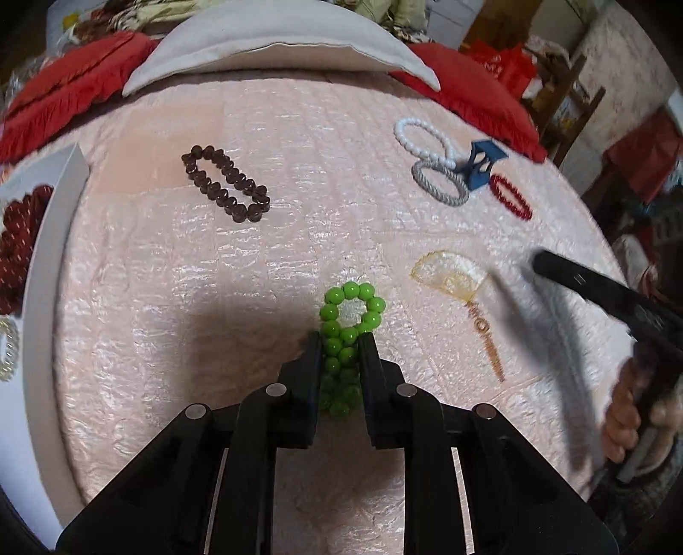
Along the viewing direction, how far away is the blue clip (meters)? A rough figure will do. 0.21
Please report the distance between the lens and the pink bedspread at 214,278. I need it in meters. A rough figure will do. 0.13
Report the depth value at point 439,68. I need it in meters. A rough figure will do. 0.35
